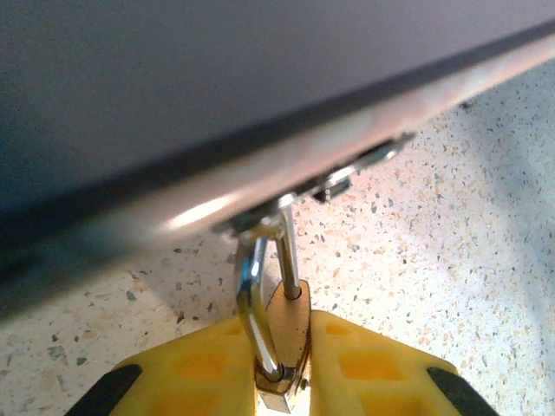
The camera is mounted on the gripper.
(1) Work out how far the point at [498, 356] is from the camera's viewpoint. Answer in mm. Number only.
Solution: 169
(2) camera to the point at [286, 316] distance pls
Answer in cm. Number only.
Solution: 9.1
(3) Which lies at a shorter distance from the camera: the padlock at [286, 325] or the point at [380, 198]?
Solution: padlock at [286, 325]
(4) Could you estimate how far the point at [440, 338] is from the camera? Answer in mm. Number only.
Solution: 149
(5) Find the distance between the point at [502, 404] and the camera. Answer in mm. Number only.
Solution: 167
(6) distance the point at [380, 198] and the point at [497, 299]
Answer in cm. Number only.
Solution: 9.4
